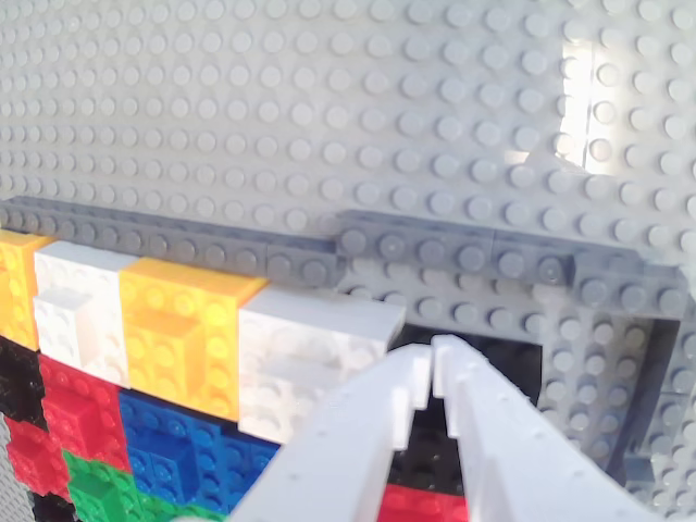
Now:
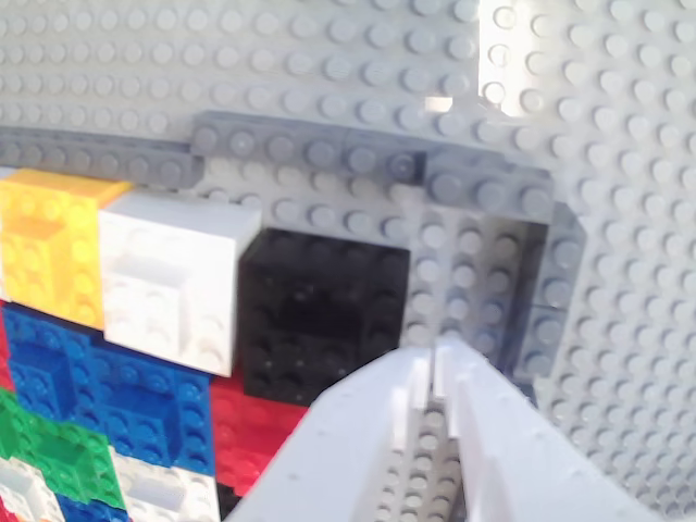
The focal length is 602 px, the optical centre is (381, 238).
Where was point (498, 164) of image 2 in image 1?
[636, 265]
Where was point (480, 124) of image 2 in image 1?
[617, 224]
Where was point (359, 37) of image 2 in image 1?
[502, 139]
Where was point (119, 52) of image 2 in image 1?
[249, 143]
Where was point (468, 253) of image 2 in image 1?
[600, 344]
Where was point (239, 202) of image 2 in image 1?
[382, 300]
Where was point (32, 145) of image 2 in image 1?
[155, 234]
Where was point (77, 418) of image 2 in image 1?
[198, 499]
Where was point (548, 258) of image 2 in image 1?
[678, 350]
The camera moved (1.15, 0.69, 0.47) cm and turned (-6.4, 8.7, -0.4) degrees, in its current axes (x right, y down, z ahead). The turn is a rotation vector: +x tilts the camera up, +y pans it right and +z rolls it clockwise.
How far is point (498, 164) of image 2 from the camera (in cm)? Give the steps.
Match in image 1: (636, 265)
Lens distortion: too large to triangulate
Estimated depth ≈ 10.8 cm
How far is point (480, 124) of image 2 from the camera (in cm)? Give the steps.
Match in image 1: (617, 224)
Lens distortion: too large to triangulate
Estimated depth ≈ 11.8 cm
